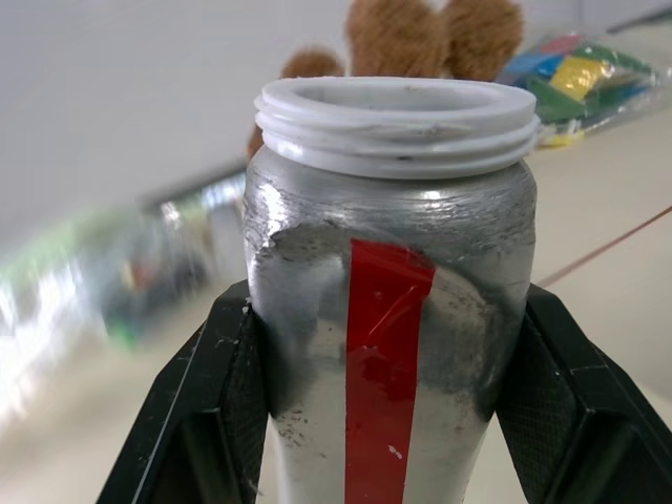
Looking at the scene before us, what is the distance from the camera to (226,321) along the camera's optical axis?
0.235 ft

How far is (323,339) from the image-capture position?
6.5cm

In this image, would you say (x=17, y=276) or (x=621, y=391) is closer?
(x=621, y=391)

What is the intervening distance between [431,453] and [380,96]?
6.7cm

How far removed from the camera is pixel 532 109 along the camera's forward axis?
6.2cm

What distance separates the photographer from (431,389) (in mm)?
67

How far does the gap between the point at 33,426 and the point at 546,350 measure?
0.858ft

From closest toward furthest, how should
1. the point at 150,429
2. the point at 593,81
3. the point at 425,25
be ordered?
the point at 150,429, the point at 425,25, the point at 593,81

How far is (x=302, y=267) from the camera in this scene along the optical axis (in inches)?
2.46

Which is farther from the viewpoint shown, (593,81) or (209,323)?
(593,81)

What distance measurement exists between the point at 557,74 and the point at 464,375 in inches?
16.36

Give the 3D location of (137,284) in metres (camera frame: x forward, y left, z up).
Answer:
(0.261, 0.126, -0.019)

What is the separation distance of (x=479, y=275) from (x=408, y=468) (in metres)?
0.040

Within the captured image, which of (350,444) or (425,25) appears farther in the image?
(425,25)

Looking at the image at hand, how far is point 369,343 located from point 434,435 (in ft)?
0.076

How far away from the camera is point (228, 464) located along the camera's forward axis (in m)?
0.063

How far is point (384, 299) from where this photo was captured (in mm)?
60

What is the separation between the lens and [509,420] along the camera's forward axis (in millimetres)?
77

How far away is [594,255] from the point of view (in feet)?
0.809

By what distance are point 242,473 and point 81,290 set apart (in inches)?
9.89

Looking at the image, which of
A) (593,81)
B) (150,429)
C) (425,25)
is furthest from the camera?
(593,81)

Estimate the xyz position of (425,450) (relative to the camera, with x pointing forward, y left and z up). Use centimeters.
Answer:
(7.4, -1.6, -3.5)

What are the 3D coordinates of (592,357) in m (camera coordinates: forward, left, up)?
(0.063, -0.039, -0.016)
